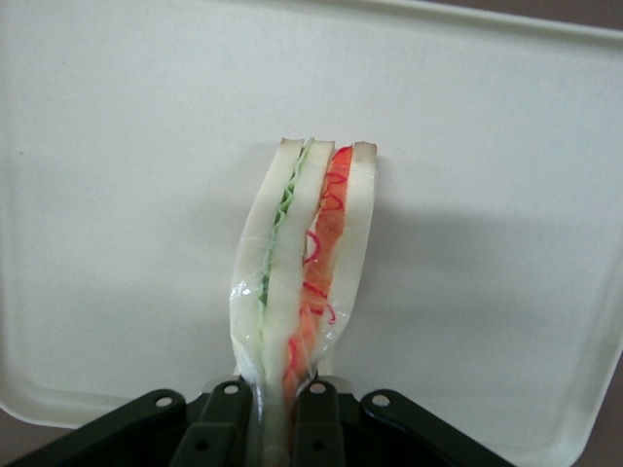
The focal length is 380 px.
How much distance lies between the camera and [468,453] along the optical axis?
0.290 feet

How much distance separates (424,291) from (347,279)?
99 millimetres

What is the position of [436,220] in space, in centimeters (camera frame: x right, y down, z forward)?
(6.9, -1.0, 21.2)

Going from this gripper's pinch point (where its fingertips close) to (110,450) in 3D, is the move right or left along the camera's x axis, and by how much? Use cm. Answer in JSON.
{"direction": "left", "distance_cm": 3.7}

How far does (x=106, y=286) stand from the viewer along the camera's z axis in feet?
0.738

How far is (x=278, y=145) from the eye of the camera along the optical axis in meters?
0.203

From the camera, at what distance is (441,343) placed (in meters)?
0.232

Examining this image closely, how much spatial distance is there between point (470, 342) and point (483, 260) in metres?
0.054

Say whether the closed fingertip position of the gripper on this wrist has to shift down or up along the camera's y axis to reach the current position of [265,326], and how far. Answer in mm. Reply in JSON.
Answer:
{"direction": "up", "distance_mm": 23}

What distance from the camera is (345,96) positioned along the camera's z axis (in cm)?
19.6

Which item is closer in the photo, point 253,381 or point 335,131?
point 253,381

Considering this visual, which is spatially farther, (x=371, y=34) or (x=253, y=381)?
(x=371, y=34)

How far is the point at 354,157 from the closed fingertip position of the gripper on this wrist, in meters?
0.097

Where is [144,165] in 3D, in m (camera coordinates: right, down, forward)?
(-0.093, -0.040, 0.206)

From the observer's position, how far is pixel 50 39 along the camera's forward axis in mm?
190

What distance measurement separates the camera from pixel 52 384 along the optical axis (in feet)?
0.798

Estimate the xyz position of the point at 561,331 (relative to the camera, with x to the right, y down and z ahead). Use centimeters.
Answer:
(15.1, 5.7, 22.9)

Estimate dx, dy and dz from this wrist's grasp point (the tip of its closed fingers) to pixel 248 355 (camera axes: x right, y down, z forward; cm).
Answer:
(-1.0, -1.3, -3.8)

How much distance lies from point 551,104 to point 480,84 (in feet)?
0.129

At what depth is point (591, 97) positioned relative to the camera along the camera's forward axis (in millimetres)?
195

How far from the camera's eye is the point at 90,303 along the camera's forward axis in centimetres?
22.8

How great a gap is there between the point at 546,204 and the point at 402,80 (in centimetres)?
10.6

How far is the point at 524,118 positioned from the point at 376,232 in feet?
0.320

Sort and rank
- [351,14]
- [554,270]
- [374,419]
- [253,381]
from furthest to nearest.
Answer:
[554,270]
[351,14]
[253,381]
[374,419]

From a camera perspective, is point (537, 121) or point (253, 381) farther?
point (537, 121)

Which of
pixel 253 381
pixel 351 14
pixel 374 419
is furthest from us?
pixel 351 14

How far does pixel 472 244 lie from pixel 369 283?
0.063 meters
